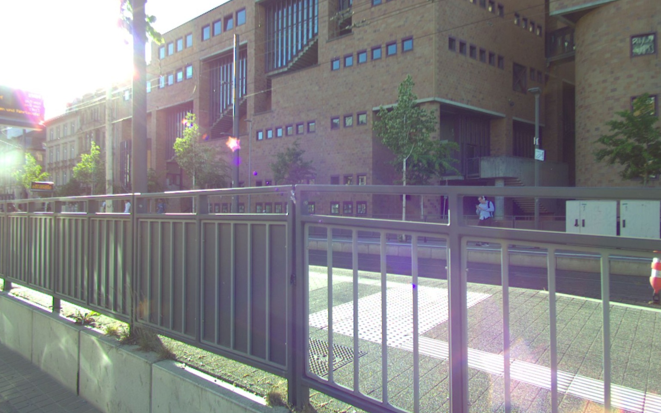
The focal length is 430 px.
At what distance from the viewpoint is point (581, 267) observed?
9943mm

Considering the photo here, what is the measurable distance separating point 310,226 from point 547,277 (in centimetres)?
1054

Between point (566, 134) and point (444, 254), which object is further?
point (566, 134)

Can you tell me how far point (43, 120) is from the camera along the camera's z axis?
876 cm

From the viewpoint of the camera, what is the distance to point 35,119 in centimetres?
866

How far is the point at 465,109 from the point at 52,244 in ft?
99.7

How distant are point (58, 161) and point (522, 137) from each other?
2625 inches

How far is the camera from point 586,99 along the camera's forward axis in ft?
87.8

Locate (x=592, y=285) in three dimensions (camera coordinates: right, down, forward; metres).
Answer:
(4.67, 1.37, 8.10)

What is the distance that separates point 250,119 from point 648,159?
2879 cm

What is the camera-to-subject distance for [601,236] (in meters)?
12.1

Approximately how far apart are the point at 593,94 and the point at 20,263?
29.6 m

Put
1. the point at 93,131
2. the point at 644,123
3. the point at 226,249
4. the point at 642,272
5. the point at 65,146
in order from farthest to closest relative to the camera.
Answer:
the point at 65,146 > the point at 93,131 > the point at 644,123 > the point at 226,249 > the point at 642,272

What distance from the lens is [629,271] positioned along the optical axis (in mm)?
9442

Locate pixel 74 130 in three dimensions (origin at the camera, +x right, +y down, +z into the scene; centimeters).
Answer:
(-3906, -1131, 6221)

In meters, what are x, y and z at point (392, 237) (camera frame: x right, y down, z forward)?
(2.26, 1.10, 16.03)

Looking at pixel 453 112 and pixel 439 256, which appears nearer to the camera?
pixel 439 256

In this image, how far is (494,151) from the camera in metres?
34.2

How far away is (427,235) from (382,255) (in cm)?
301

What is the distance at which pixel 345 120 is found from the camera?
106 feet

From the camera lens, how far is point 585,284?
8220 millimetres

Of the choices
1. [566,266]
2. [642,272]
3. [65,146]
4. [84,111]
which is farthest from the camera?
[65,146]

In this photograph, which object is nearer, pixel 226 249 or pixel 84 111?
pixel 226 249
